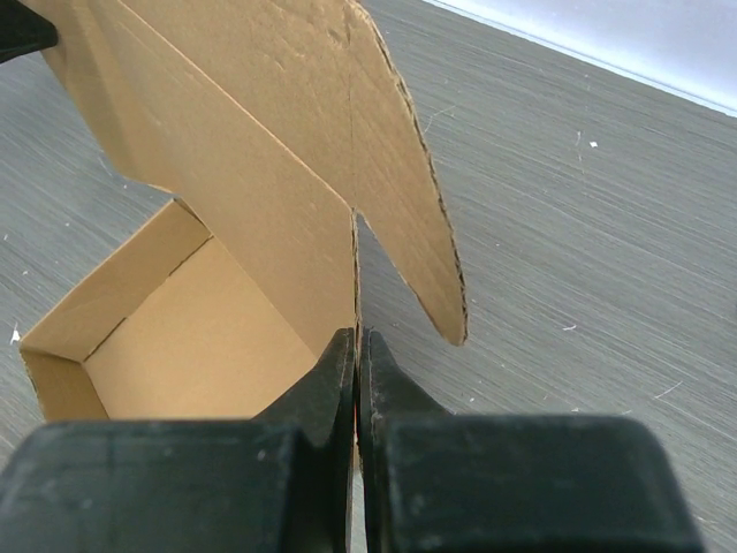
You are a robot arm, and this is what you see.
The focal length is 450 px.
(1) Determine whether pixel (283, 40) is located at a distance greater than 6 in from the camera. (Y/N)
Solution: N.
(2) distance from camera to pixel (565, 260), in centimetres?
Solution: 43.4 cm.
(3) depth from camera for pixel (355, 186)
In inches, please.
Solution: 5.0 in.
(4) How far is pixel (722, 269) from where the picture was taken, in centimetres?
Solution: 42.0 cm.
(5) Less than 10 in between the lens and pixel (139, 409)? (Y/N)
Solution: N.
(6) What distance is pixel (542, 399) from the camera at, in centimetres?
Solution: 38.8 cm.
